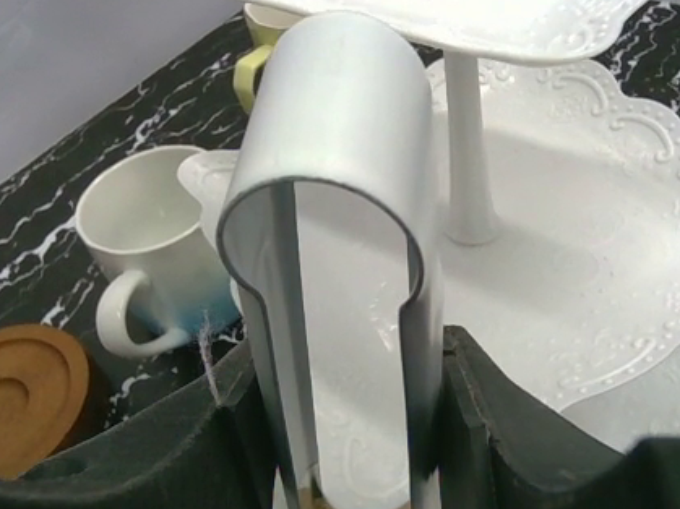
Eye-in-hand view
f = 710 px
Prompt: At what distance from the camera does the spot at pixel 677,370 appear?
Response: roughly 35.0 cm

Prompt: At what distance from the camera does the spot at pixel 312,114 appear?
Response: roughly 8.6 cm

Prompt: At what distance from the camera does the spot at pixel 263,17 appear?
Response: roughly 47.4 cm

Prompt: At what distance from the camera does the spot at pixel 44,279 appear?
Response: roughly 50.5 cm

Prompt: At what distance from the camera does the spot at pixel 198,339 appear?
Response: roughly 42.6 cm

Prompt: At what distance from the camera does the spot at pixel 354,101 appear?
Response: roughly 8.9 cm

